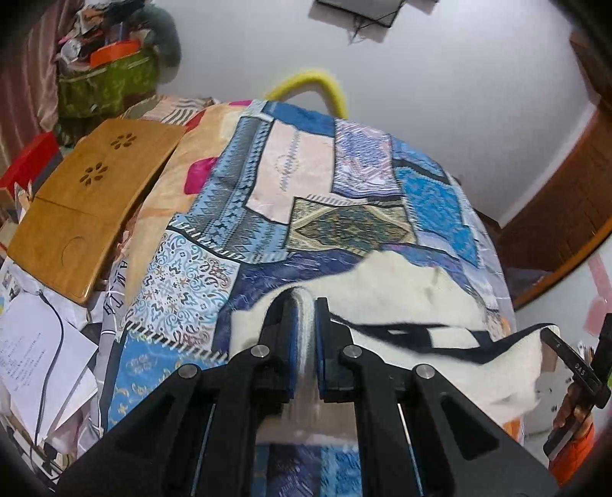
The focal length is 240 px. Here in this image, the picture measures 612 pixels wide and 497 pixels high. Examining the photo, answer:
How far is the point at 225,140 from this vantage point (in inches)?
18.37

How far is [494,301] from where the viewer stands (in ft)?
1.47

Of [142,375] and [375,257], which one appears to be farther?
[375,257]

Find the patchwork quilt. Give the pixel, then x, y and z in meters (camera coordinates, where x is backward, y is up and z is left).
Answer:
(306,184), at (-0.503, 0.137, 0.001)

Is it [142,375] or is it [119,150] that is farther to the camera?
[119,150]

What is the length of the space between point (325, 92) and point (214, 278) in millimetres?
1290

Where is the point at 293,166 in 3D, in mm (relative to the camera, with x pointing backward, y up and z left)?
(-509, 180, 30)

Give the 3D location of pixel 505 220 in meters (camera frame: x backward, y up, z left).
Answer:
(-1.768, 0.265, -2.044)

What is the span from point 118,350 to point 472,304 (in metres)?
0.51

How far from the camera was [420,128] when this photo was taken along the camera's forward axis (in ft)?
4.19

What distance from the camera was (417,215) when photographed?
1.523 ft

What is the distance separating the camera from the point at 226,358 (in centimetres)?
23.2

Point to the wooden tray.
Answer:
[92,199]

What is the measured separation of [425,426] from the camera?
46 millimetres

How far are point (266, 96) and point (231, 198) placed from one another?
3.710 ft

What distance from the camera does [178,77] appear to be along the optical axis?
1019 millimetres

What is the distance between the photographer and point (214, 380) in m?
0.07

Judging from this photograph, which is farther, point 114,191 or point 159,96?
point 159,96

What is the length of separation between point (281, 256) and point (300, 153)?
0.990 feet
